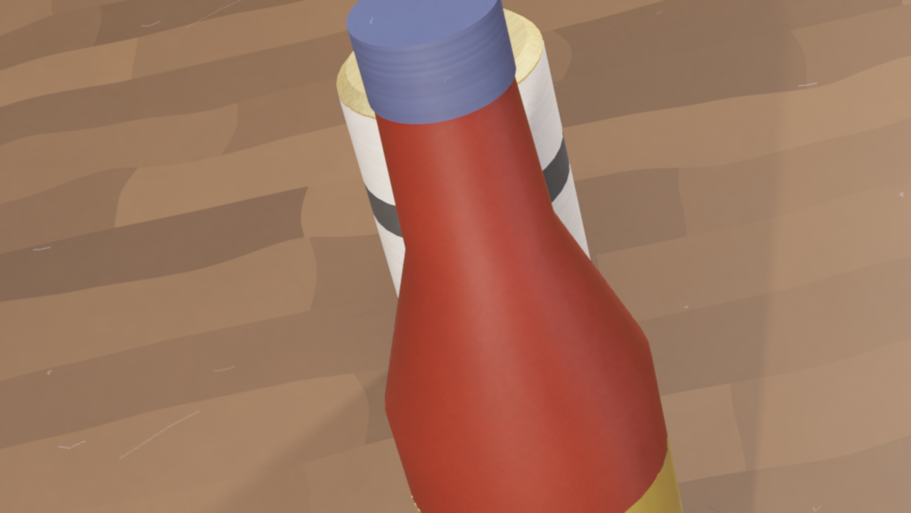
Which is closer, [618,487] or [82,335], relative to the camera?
[618,487]

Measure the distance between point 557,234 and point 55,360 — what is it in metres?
0.362

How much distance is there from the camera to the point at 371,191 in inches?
22.51

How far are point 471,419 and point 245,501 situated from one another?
9.45 inches

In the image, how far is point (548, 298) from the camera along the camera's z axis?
1.203 feet

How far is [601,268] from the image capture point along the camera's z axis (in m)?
0.658

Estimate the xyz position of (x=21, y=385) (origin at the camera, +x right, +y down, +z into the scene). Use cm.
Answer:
(-16.3, 4.8, 67.7)

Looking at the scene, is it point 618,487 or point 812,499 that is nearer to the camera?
point 618,487

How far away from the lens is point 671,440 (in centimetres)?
57.5

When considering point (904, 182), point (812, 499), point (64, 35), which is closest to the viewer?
point (812, 499)

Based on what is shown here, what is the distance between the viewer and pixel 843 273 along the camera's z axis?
2.049 ft

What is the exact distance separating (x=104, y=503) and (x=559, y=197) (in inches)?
7.37

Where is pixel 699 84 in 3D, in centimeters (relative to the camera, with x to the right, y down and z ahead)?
(10.1, -7.1, 74.6)

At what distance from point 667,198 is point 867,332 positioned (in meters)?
0.114

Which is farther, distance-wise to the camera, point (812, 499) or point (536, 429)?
point (812, 499)

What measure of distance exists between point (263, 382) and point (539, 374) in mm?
292

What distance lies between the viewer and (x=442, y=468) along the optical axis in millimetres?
380

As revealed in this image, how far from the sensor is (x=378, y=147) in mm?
551

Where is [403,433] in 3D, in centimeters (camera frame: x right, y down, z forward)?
(-1.1, 3.8, 38.7)

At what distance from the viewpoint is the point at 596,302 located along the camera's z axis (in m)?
0.377

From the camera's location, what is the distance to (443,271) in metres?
0.363

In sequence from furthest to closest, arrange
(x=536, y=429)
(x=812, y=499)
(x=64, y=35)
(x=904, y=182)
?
(x=64, y=35), (x=904, y=182), (x=812, y=499), (x=536, y=429)

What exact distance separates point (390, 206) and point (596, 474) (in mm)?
203
